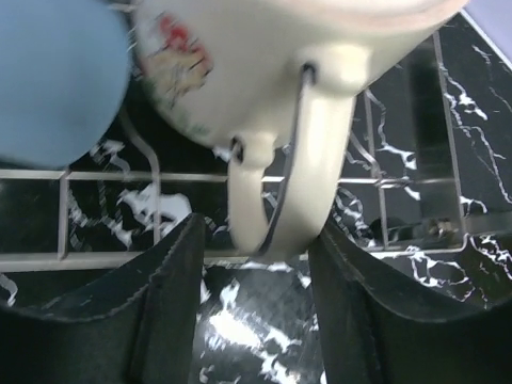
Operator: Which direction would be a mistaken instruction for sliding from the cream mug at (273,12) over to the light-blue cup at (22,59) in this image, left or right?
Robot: right
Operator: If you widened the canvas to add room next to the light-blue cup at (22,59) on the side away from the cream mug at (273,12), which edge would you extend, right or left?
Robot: left
